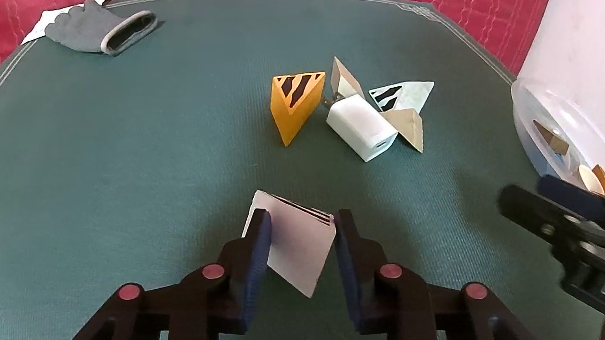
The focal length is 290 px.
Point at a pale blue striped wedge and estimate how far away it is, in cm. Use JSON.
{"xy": [403, 95], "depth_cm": 20.2}
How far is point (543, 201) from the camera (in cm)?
10.1
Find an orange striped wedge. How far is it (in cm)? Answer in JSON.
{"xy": [296, 106], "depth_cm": 17.5}
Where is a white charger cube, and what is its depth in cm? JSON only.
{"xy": [361, 127], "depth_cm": 18.3}
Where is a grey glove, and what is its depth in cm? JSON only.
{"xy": [104, 32], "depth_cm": 24.5}
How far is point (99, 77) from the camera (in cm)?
21.9
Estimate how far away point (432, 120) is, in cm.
23.4
